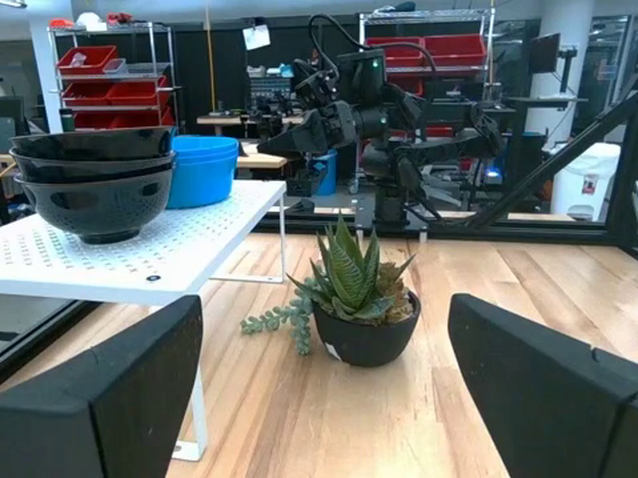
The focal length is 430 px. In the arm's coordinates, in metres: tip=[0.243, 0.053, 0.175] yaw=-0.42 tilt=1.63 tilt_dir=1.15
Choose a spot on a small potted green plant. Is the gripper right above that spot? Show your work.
Small potted green plant: pixel (362, 305)
Spot straight below the gripper: below the picture
Error right in the picture ≈ 0.049 m
Error up in the picture ≈ 0.248 m
Picture right, in the arm's axes = (cos(yaw), sin(yaw)) = (cos(-0.42), sin(-0.42)) = (0.913, -0.408)
Picture up, in the arm's axes = (-sin(yaw), cos(yaw)) = (0.408, 0.913)
Move = error right × picture right + error up × picture up = 0.049 × (0.913, -0.408) + 0.248 × (0.408, 0.913) = (0.146, 0.206) m
Goal = tip + move = (0.243, 0.053) + (0.146, 0.206) = (0.389, 0.259) m
Length of the move = √(0.146² + 0.206²) = 0.252 m
Lined up (within 0.02 m)? 0.252 ≥ 0.02, so no
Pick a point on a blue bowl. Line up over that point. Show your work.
Blue bowl: pixel (203, 179)
Spot straight below the gripper: below the picture
Error right in the picture ≈ -0.102 m
Error up in the picture ≈ 0.344 m
Picture right, in the arm's axes = (cos(yaw), sin(yaw)) = (cos(-0.42), sin(-0.42)) = (0.913, -0.408)
Picture up, in the arm's axes = (-sin(yaw), cos(yaw)) = (0.408, 0.913)
Move = error right × picture right + error up × picture up = -0.102 × (0.913, -0.408) + 0.344 × (0.408, 0.913) = (0.047, 0.356) m
Goal = tip + move = (0.243, 0.053) + (0.047, 0.356) = (0.290, 0.409) m
Length of the move = √(0.047² + 0.356²) = 0.359 m
Lined up to begin with (within 0.02 m)? 0.359 ≥ 0.02, so no
